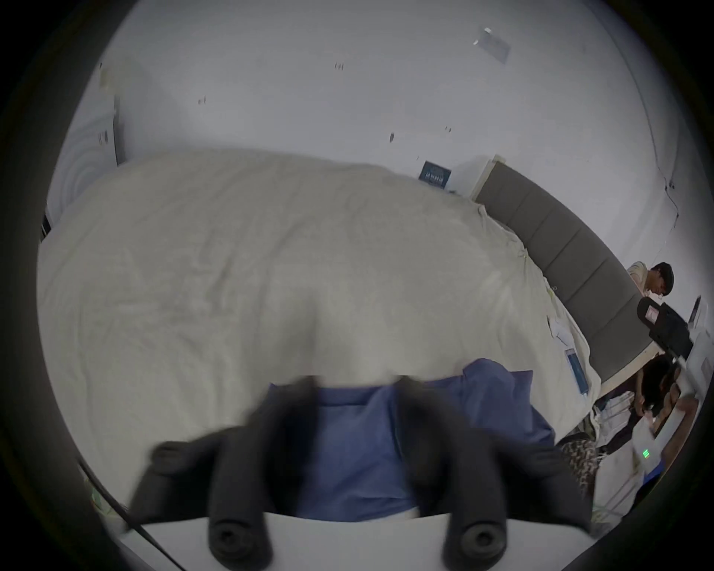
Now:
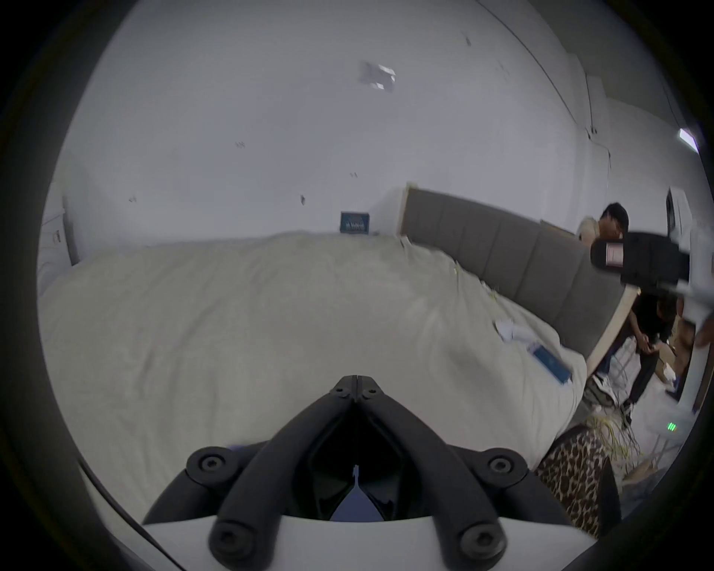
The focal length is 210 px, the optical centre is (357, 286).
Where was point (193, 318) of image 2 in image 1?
[283, 229]
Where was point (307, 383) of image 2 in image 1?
[409, 322]
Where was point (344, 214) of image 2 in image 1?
[427, 164]
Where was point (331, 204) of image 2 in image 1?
[418, 151]
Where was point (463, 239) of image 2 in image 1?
[538, 231]
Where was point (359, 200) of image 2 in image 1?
[445, 156]
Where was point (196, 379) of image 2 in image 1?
[291, 297]
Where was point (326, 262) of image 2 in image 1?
[414, 207]
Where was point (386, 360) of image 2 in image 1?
[471, 319]
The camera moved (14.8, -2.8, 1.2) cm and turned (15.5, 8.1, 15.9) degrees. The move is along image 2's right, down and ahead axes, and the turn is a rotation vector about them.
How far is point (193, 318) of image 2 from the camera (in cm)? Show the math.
In image 1: (283, 229)
Lens distortion: too large to triangulate
Depth ≈ 37.8 cm
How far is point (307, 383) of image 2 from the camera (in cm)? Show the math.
In image 1: (409, 322)
Lens distortion: too large to triangulate
Depth ≈ 31.6 cm
